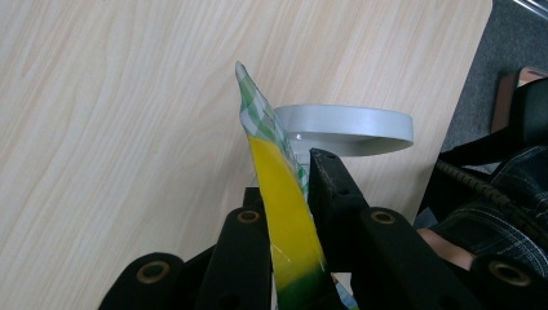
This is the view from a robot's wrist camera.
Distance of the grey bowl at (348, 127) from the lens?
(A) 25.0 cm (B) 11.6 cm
B
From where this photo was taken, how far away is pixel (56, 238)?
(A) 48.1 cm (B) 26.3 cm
B
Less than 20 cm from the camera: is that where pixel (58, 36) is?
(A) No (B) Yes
A
